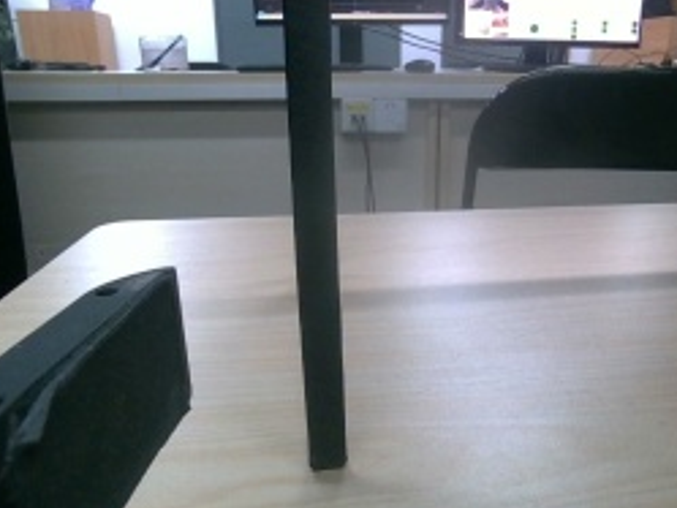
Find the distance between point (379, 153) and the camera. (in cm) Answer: 153.9 cm.
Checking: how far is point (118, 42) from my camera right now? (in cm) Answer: 415.1 cm.
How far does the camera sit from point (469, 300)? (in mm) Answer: 344 mm.
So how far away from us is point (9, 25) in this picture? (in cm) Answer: 404.0 cm.
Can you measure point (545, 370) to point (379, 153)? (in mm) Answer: 1314 mm.
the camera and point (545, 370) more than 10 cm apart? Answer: Yes.
